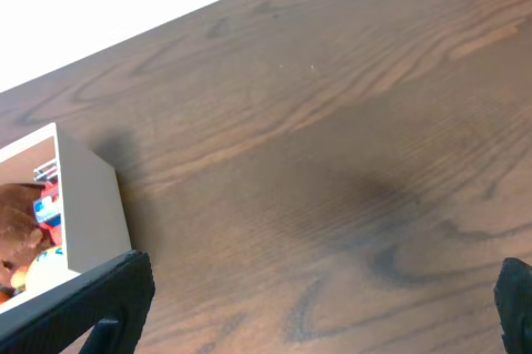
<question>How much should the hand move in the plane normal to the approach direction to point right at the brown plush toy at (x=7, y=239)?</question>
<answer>Left by 30.9 centimeters and down by 15.3 centimeters</answer>
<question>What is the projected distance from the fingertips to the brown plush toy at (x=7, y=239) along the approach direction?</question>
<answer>21.1 centimeters</answer>
